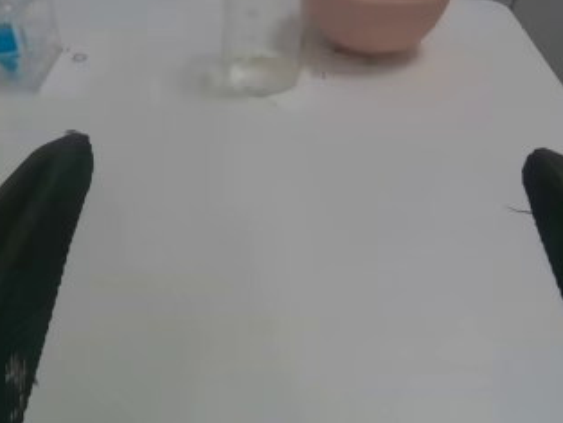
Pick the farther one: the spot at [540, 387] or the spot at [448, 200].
the spot at [448, 200]
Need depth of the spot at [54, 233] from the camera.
100 mm
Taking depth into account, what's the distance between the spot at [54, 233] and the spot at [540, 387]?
292 mm
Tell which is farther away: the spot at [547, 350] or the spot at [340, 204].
the spot at [340, 204]
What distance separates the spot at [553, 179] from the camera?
110 mm
